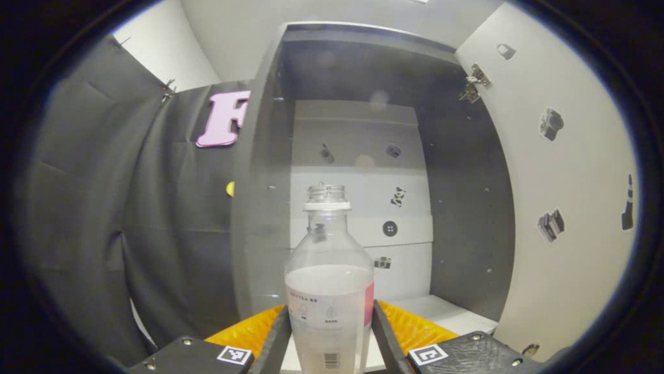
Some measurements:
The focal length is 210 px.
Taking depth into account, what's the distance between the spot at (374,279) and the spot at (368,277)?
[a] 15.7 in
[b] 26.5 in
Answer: a
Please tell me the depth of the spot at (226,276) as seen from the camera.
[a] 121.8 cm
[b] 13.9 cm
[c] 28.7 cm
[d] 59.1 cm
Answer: d
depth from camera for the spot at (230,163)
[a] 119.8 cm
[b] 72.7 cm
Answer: b
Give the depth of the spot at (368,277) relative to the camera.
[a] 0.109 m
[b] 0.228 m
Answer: a
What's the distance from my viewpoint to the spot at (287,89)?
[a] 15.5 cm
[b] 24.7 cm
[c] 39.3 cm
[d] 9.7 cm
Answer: c
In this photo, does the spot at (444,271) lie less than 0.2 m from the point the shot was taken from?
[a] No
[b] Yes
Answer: a
